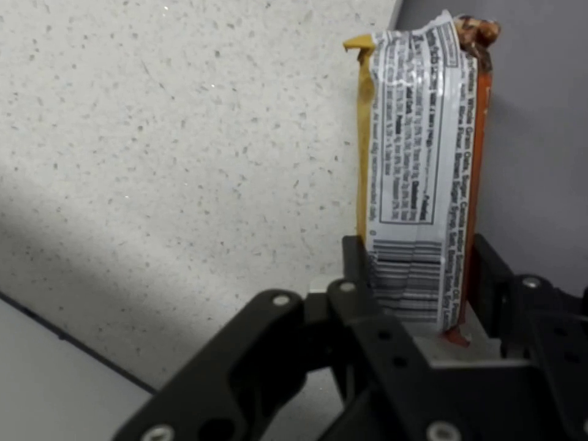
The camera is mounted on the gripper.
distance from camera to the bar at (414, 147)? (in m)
About 0.147 m
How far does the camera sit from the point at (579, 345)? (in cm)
About 8.9 cm
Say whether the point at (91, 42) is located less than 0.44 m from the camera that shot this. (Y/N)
Y
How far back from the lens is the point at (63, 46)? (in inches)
About 9.2 in
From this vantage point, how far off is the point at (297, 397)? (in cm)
About 25.8 cm
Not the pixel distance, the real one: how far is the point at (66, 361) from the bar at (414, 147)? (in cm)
About 24.3 cm
